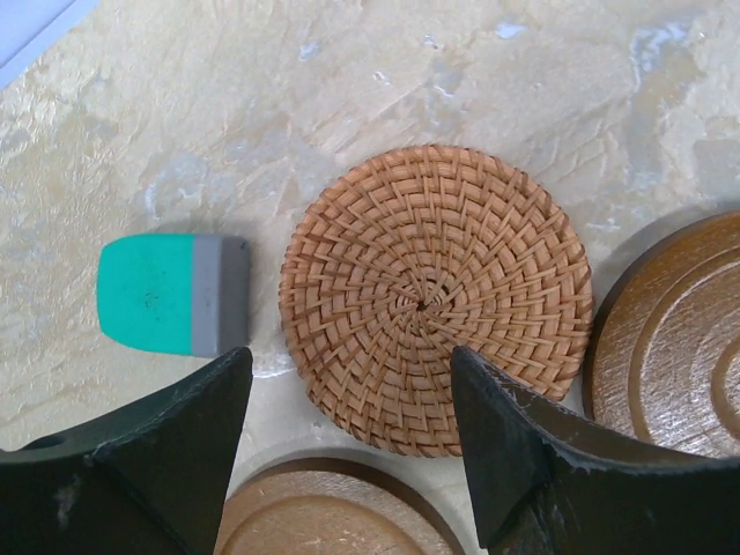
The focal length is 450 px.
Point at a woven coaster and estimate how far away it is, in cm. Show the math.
Location: (435, 249)
Edge pixels: (299, 371), (568, 222)
Size in pixels = sqrt((568 - 299)^2 + (371 - 222)^2) = 308 px
True size ≈ 10.4 cm
Distance = focal length * true size / size in pixels = 450 * 10.4 / 308 = 15.2 cm
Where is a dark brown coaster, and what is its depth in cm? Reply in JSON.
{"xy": [661, 376], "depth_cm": 14.2}
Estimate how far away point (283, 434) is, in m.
0.172
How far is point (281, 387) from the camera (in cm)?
17.2
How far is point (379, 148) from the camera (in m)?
0.161
